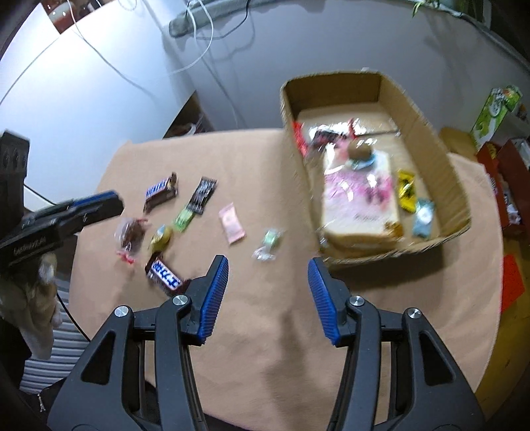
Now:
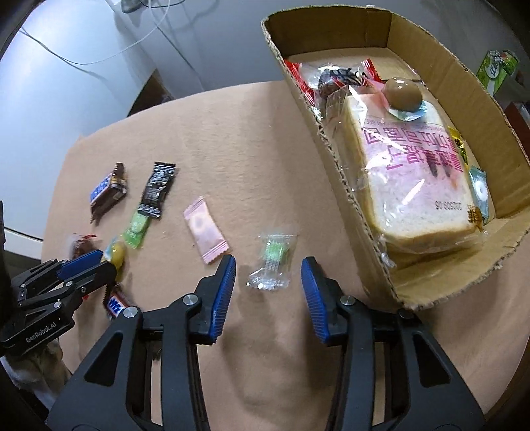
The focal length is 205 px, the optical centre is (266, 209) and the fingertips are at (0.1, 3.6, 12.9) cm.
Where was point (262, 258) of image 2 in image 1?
[262, 242]
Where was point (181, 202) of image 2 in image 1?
[217, 205]
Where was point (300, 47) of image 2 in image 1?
[309, 105]
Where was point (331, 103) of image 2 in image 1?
[316, 154]
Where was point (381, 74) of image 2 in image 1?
[360, 130]
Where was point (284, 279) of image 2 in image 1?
[274, 254]
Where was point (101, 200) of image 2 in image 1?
[155, 196]
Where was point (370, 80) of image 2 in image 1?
[345, 138]
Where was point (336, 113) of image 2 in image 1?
[317, 161]
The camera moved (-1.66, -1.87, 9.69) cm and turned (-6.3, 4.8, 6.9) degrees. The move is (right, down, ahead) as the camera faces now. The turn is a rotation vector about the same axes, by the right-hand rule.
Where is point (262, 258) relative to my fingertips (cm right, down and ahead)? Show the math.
Same point in image 1: (262, 242)
Lens distortion: small
With the camera's turn undone = (262, 242) rotated by (6.3, -4.8, -6.9) degrees = (248, 221)
Shift in y = 221 - 258 = -37 px
Pixels from centre = 221 - 209 = 12 px
Depth = (focal length * move down - pixels from centre * move ahead) / shift = (205 * (-1.87) - 12 * 9.69) / (-37) = (-383.35 - 116.28) / (-37) = -499.63 / (-37) = 13.5 cm
Right of the camera = (x - centre x) * depth / focal length = (262 - 266) * 13.5 / 205 = -0.3 cm
Down from the camera = (y - centre y) * depth / focal length = (258 - 209) * 13.5 / 205 = 3.2 cm
From the fingertips = (right, down, depth) - fingertips = (-0.3, 3.2, 13.5) - (0.1, 3.6, 12.9) = (-0.4, -0.4, 0.6) cm
Would the fingertips close on that exact spot? maybe
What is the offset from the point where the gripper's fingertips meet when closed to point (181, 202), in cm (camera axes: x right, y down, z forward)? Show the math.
Same point in image 1: (217, 205)
Lens distortion: too large to triangulate
Estimated depth ~ 16.1 cm
Right of the camera ~ -7.1 cm
Down from the camera ~ -0.6 cm
From the fingertips = (right, down, depth) - fingertips = (-7.1, -0.6, 16.1) - (0.1, 3.6, 12.9) = (-7.2, -4.2, 3.2) cm
Would the fingertips close on that exact spot? no
